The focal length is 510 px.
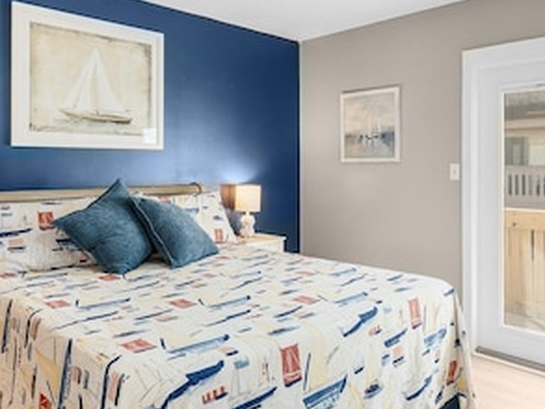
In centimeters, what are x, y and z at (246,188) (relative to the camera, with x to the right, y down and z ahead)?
(-20, -13, 399)

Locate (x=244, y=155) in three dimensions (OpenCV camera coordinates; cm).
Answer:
(-23, -42, 427)

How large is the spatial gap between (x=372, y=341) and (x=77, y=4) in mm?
2773

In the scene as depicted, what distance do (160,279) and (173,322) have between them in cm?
71

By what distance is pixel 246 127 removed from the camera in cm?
427

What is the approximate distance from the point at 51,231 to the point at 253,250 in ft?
3.83

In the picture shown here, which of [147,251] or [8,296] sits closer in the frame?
[8,296]

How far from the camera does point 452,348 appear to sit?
2.29m

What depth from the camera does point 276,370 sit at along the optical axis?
1.54 metres

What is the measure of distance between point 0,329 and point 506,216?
117 inches

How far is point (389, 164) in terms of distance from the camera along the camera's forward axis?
3.98 metres

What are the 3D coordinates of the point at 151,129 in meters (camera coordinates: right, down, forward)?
(-0.86, -0.54, 3.63)

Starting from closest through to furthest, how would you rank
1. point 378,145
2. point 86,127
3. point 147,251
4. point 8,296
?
point 8,296 → point 147,251 → point 86,127 → point 378,145

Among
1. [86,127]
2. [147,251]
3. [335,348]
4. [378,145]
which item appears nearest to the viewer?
[335,348]

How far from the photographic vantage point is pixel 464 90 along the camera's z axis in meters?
3.43

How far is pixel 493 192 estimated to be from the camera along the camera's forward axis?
3.39 metres

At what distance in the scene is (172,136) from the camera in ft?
12.4

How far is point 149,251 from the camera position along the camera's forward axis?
2.84 m

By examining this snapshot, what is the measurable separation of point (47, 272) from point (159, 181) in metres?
1.23

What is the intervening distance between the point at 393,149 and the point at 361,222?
68cm

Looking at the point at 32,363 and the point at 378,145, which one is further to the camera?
the point at 378,145

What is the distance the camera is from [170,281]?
241cm
